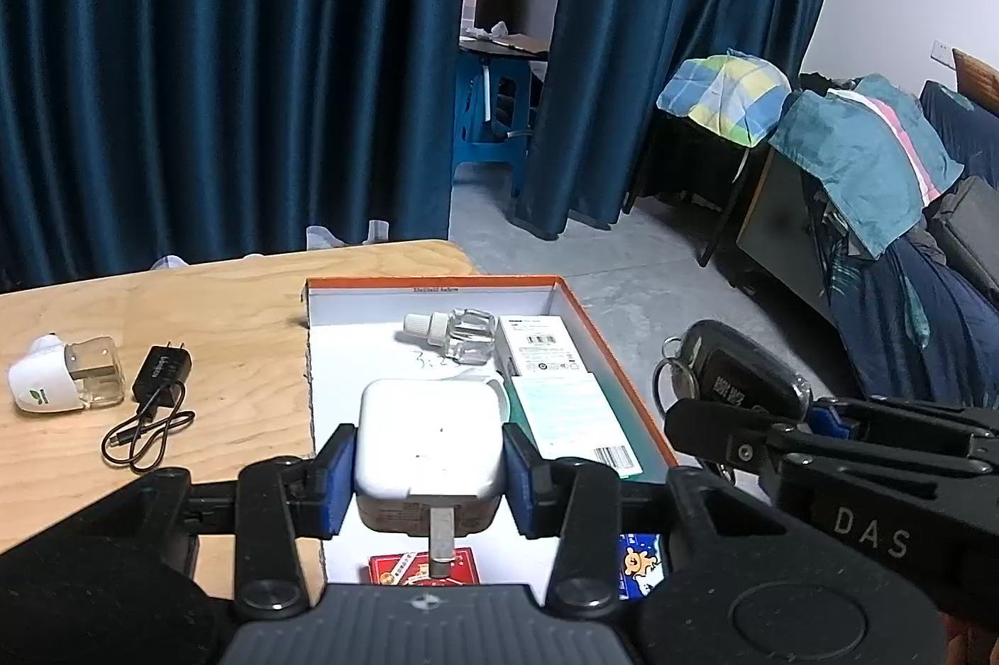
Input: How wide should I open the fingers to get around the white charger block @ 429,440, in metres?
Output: Roughly 0.038 metres.
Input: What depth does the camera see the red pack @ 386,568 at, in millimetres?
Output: Roughly 275 millimetres.
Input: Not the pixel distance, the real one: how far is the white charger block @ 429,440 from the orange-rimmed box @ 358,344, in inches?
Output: Roughly 12.5 inches.
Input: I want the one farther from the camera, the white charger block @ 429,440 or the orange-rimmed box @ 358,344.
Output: The orange-rimmed box.
